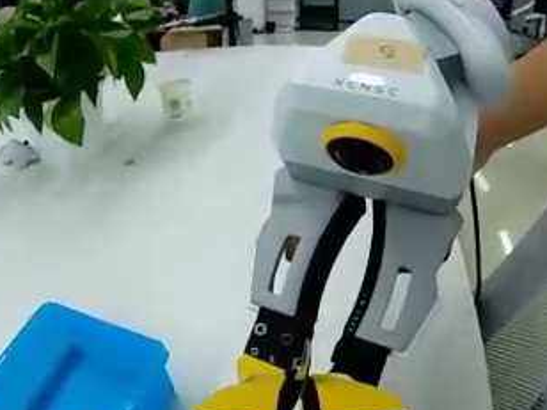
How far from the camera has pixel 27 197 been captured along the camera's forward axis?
51.3cm

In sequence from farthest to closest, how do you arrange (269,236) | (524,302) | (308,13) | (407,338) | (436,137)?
(308,13)
(524,302)
(269,236)
(407,338)
(436,137)

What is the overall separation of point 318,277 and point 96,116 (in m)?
0.591

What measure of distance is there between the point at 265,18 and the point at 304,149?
21.681ft

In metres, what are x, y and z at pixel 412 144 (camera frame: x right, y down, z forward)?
(0.042, -0.018, 0.107)

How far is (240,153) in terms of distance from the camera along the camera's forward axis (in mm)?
603

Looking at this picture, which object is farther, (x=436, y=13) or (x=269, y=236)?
(x=269, y=236)

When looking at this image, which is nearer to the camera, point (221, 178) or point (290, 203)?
point (290, 203)

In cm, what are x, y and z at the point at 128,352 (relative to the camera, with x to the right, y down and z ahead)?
(-10.6, 10.6, 24.4)

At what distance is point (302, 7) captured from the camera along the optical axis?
5.809 metres

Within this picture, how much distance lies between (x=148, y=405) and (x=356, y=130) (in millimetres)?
210

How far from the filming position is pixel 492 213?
182.2 centimetres

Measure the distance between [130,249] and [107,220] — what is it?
78 mm

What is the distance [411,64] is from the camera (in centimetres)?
10.3

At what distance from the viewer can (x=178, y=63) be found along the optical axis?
1.347 meters

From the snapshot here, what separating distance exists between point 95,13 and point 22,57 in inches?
4.93

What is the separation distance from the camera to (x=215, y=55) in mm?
1446

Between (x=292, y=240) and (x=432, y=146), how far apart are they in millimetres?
80

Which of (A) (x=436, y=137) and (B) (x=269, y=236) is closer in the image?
(A) (x=436, y=137)

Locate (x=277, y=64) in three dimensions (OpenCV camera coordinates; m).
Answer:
(0.011, -0.473, 1.206)

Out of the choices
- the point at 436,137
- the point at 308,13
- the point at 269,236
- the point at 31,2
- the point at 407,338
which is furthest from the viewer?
the point at 308,13

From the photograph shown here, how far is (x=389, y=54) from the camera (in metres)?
0.107

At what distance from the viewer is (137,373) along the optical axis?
25.6 centimetres
